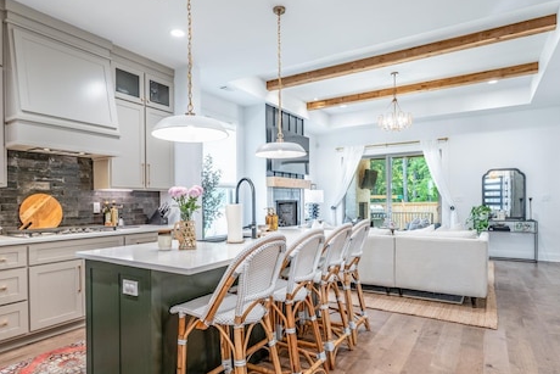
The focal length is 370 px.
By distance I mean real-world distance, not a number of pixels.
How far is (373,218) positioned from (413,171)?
1361 millimetres

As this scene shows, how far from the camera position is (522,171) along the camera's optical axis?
284 inches

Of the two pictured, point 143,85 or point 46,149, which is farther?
point 143,85

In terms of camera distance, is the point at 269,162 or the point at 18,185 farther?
the point at 269,162

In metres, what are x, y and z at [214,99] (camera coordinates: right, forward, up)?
(-1.06, 6.07, 1.40)

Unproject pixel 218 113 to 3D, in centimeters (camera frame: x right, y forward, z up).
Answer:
(-101, 614, 118)

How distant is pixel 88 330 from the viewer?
6.97ft

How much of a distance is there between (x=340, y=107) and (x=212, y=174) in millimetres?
3410

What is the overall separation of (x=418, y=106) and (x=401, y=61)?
9.50ft

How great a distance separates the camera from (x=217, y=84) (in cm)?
540

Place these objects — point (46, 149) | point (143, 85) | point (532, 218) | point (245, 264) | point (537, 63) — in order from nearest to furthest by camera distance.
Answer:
point (245, 264) → point (46, 149) → point (143, 85) → point (537, 63) → point (532, 218)

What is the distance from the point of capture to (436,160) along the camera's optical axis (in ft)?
25.7

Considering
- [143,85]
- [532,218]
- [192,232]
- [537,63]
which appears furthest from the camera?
[532,218]

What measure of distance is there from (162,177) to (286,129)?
119 inches

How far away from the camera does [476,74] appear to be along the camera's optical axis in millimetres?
6047

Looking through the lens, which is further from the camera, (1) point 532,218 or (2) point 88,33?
(1) point 532,218

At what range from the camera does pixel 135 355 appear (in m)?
1.90

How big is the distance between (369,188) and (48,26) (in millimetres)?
6942

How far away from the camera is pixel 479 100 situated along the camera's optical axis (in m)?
7.10

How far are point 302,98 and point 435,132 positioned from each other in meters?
2.91

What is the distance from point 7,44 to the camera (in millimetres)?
3134

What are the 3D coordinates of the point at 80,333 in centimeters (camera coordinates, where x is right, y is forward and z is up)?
(-180, 326, -132)

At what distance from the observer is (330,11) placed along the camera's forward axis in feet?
11.4
